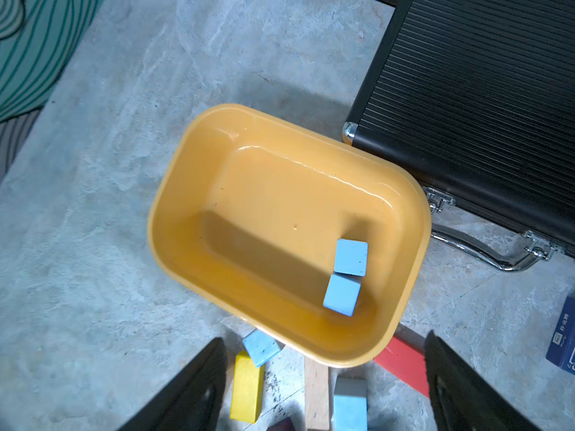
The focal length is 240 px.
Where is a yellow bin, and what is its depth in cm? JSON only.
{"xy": [267, 190], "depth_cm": 28.2}
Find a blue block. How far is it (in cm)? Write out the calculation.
Location: (351, 250)
Opposite edges: (335, 255), (367, 259)
Apparent size = √((367 − 335)² + (259 − 255)²) = 32 px
True size ≈ 2.9 cm
Distance = focal length × true size ÷ apparent size = 240 × 2.9 ÷ 32 = 21.8 cm
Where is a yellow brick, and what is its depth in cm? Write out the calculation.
Location: (248, 382)
Opposite edges: (233, 385), (262, 388)
Apparent size = √((262 − 233)² + (388 − 385)²) = 29 px
True size ≈ 3.1 cm
Distance = focal length × true size ÷ apparent size = 240 × 3.1 ÷ 29 = 25.7 cm
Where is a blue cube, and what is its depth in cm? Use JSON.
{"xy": [262, 346], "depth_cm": 23.8}
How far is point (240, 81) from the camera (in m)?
0.310
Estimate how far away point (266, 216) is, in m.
0.279
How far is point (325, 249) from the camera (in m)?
0.263
